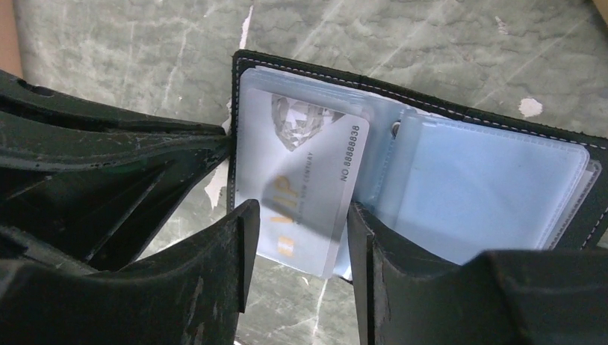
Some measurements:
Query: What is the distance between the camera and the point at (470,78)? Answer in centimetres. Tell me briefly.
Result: The point at (470,78) sits about 11 cm away.
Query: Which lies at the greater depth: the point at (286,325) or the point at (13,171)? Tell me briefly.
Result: The farther one is the point at (286,325).
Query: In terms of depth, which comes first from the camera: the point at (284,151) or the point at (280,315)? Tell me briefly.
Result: The point at (284,151), it seems.
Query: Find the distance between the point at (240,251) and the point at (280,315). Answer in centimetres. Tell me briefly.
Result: Just about 11 cm.
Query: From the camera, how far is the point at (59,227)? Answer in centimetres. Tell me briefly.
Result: Looks like 11 cm.
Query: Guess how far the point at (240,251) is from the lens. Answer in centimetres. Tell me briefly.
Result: Around 12 cm.
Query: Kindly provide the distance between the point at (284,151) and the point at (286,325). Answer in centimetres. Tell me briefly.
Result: About 13 cm.
